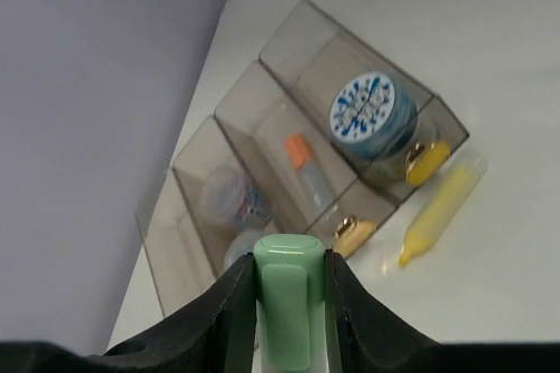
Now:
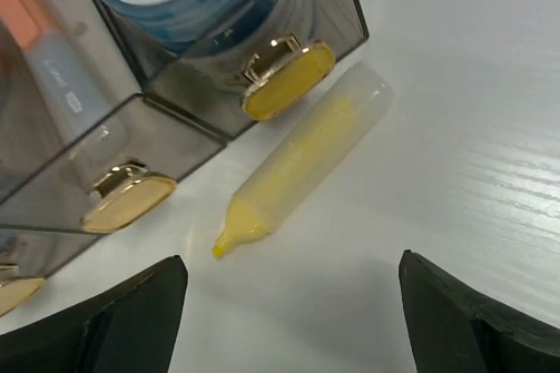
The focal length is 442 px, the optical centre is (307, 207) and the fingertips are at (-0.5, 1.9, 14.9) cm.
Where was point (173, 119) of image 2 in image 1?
[372, 194]
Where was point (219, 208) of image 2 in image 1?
[399, 240]
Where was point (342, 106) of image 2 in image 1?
[460, 172]
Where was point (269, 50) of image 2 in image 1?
[415, 150]
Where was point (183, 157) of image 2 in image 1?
[377, 215]
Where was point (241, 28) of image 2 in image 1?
[400, 143]
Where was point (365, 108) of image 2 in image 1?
[473, 170]
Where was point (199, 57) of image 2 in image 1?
[382, 160]
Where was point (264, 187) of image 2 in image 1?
[423, 221]
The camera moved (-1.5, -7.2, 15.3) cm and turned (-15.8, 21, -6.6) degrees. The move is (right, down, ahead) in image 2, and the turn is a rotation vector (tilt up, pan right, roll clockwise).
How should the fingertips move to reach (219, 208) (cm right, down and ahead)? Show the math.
In image 1: (399, 240)
Lens distortion: small
Corrected for the turn = (399, 240) rotated by (15.8, -21, 6.6) degrees = (237, 117)
Parallax in y = 117 - 208 = -91 px
Pixels from centre = 117 - 207 = -90 px
Depth = (focal length · move down - pixels from centre · move ahead) / parallax = (442 · (-7.2) - (-90) · 15.3) / (-91) = (-3182.4 - (-1377)) / (-91) = -1805.4 / (-91) = 19.8 cm
Right of the camera = (x - centre x) · depth / focal length = (219 - 307) · 19.8 / 442 = -3.9 cm
Down from the camera = (y - centre y) · depth / focal length = (208 - 207) · 19.8 / 442 = 0.0 cm
Offset = (right, down, depth) - fingertips = (-3.9, 0.0, 19.8) - (-0.5, 1.9, 14.9) = (-3.4, -1.9, 4.9) cm
Is that point where the fingertips would close? no
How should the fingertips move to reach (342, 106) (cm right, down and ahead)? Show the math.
In image 1: (460, 172)
Lens distortion: small
Corrected for the turn = (460, 172) rotated by (15.8, -21, 6.6) degrees = (305, 57)
Parallax in y = 57 - 106 = -49 px
Pixels from centre = 57 - 207 = -150 px
Depth = (focal length · move down - pixels from centre · move ahead) / parallax = (442 · (-7.2) - (-150) · 15.3) / (-49) = (-3182.4 - (-2295)) / (-49) = -887.4 / (-49) = 18.1 cm
Right of the camera = (x - centre x) · depth / focal length = (342 - 307) · 18.1 / 442 = 1.4 cm
Down from the camera = (y - centre y) · depth / focal length = (106 - 207) · 18.1 / 442 = -4.1 cm
Offset = (right, down, depth) - fingertips = (1.4, -4.1, 18.1) - (-0.5, 1.9, 14.9) = (1.9, -6.0, 3.2) cm
Is that point where the fingertips would close? no
